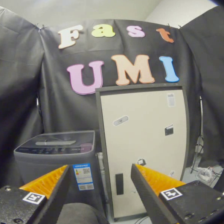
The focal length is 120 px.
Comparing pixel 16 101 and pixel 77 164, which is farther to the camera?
pixel 16 101

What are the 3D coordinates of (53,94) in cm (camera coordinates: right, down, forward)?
(-46.3, -16.8, 90.6)

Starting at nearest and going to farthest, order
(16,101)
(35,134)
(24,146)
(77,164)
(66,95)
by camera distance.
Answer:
(77,164)
(24,146)
(16,101)
(35,134)
(66,95)

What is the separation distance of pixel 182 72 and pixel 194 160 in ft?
3.40

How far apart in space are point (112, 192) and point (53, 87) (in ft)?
3.02

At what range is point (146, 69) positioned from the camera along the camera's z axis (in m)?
0.93

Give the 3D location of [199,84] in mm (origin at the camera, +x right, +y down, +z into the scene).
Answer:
(848, -312, 943)

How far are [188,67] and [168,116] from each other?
0.89 metres

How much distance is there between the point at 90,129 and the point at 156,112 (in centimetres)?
62.6

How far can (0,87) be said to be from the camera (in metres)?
0.45

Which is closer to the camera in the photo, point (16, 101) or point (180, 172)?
point (180, 172)

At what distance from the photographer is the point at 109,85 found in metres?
0.93

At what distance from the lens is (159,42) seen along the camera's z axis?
3.117 ft

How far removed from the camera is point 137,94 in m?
0.42

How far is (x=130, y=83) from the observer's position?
928 mm

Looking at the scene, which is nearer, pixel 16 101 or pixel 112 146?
pixel 112 146

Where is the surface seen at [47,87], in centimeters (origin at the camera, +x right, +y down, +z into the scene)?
(-50.9, -22.6, 87.3)

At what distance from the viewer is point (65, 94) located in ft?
3.03

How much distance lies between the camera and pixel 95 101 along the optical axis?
0.94m

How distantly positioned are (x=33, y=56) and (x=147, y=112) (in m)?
0.95

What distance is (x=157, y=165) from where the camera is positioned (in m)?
0.42

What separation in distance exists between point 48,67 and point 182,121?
3.375 ft

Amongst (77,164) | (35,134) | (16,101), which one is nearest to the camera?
(77,164)
